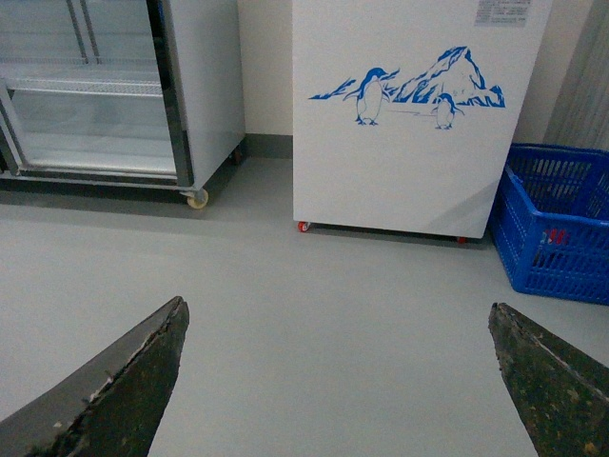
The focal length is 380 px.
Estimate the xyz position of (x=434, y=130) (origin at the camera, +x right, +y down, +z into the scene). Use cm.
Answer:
(28.9, -22.9, 84.2)

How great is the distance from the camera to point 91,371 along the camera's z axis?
70mm

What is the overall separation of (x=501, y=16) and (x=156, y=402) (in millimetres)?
867

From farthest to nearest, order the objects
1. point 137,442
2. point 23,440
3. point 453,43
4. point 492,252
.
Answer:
1. point 492,252
2. point 453,43
3. point 137,442
4. point 23,440

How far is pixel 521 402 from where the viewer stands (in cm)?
8.6

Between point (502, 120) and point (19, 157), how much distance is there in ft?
4.08

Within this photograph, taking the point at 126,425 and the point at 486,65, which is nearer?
the point at 126,425

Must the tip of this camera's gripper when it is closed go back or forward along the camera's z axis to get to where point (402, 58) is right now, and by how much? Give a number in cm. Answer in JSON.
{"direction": "forward", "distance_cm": 67.1}

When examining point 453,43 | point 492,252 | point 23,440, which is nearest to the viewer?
point 23,440

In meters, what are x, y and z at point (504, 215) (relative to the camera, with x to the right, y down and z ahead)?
(0.491, -0.045, 0.925)

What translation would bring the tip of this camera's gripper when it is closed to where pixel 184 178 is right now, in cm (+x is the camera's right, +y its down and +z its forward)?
(-32.1, -16.6, 88.4)

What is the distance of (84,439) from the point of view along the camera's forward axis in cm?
6.1

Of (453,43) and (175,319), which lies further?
(453,43)

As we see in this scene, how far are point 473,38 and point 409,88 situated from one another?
0.14m

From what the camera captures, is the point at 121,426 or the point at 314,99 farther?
the point at 314,99

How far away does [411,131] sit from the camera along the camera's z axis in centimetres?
85.0

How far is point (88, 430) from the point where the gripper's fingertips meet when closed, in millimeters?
61

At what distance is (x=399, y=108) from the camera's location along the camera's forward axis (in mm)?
826

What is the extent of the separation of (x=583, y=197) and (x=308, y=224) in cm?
78.1

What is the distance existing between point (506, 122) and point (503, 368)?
2.817ft

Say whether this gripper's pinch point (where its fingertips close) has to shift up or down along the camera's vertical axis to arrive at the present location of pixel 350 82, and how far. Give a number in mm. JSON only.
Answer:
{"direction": "up", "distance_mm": 347}

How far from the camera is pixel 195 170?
99.5 cm

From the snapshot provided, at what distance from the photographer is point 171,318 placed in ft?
0.29

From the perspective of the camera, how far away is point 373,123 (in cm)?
85.4

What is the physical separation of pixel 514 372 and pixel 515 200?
894mm

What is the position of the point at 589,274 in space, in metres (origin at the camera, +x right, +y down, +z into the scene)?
(0.615, 0.088, 0.811)

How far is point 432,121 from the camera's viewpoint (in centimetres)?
83.2
